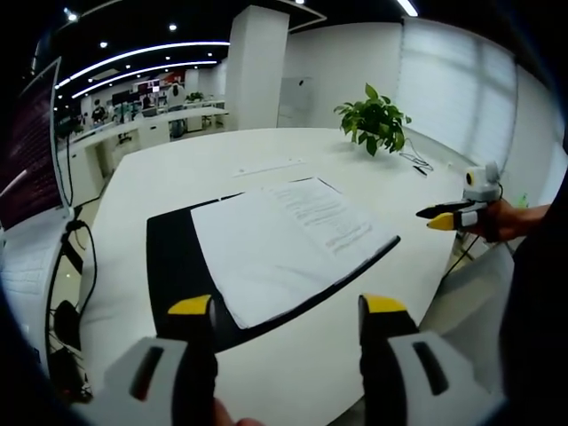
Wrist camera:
closer one? the point at (x=179, y=295) / the point at (x=276, y=63)
1. the point at (x=179, y=295) 2. the point at (x=276, y=63)
=> 1. the point at (x=179, y=295)
What's the depth to the point at (x=342, y=59)?
1. 2.128 metres 2. 1.469 metres
=> 1. 2.128 metres
Say which is nearer to the lens: the point at (x=207, y=109) or the point at (x=360, y=279).
1. the point at (x=360, y=279) 2. the point at (x=207, y=109)
=> 1. the point at (x=360, y=279)
Which has more distance from the camera: the point at (x=240, y=240) or the point at (x=369, y=88)?
1. the point at (x=240, y=240) 2. the point at (x=369, y=88)
=> 2. the point at (x=369, y=88)
What distance separates the point at (x=179, y=295) from the point at (x=342, y=59)?
1. 3.368 metres 2. 4.764 metres
=> 1. 3.368 metres
